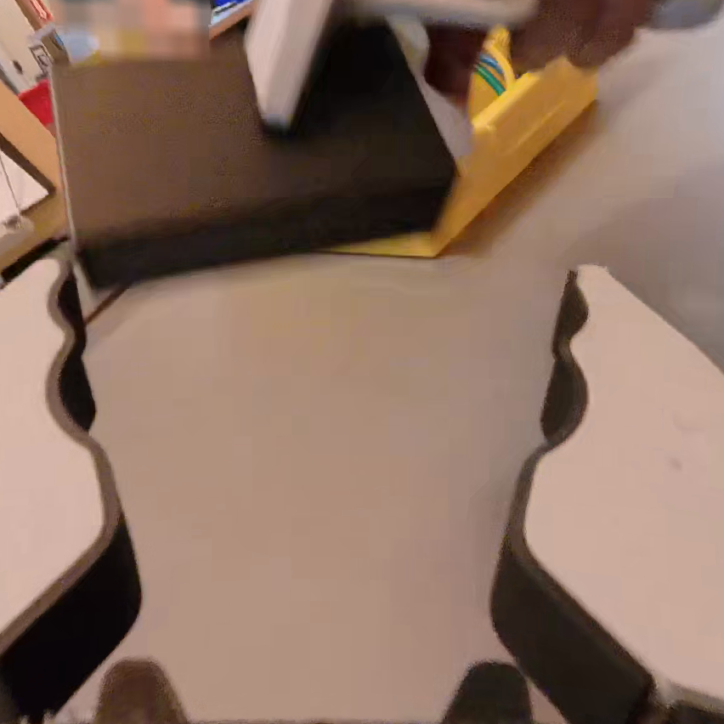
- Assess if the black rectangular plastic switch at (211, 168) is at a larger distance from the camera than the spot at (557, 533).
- yes
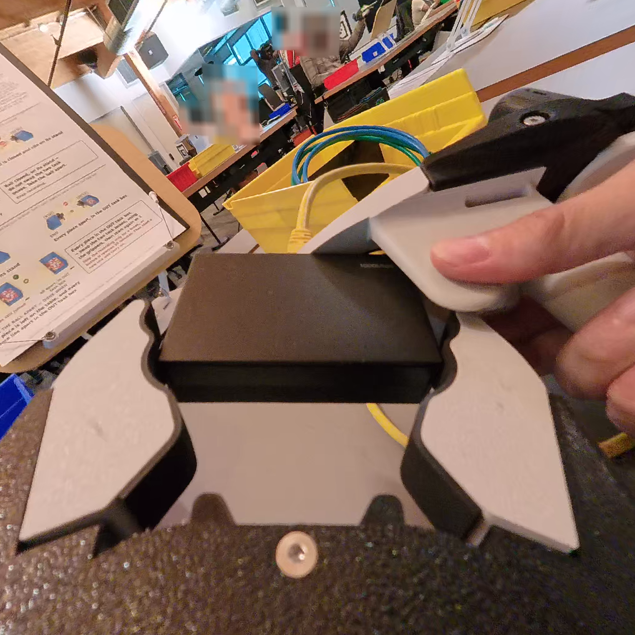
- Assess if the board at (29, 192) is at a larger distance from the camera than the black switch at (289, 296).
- yes
